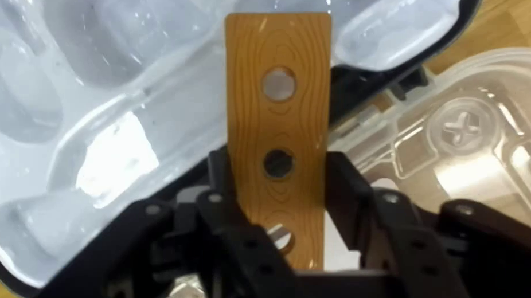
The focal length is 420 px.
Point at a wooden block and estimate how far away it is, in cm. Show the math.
Position in the image: (278, 43)
Edge pixels: (278, 14), (278, 223)
Span in pixels = 223 − 14 = 209 px
Physical span ≈ 7.9 cm
Distance = focal length × physical span / span in pixels = 420 × 7.9 / 209 = 15.9 cm
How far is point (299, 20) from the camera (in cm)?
15.2
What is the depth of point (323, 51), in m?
0.154
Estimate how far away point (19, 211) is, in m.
0.228
